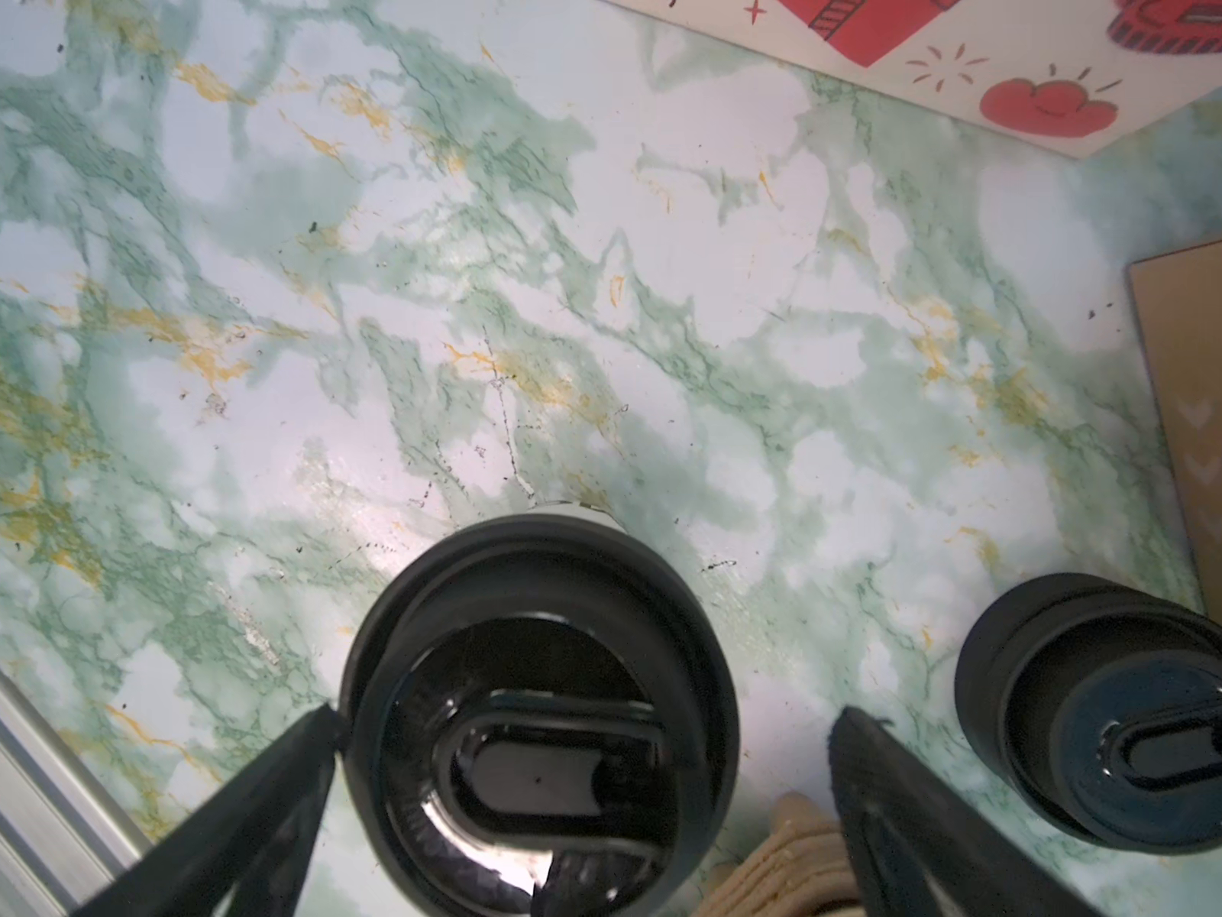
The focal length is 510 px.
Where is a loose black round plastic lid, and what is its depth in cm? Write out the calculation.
Pixel: (1106, 715)
Endpoints: (1079, 838), (1161, 600)
Size in the image = √((1161 − 1079)² + (838 − 600)²) = 252 px
Actual size ≈ 7.8 cm
Distance = focal length × actual size / size in the image = 510 × 7.8 / 252 = 15.8 cm
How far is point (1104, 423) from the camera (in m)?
0.180
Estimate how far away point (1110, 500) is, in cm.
18.1
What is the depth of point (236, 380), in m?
0.251
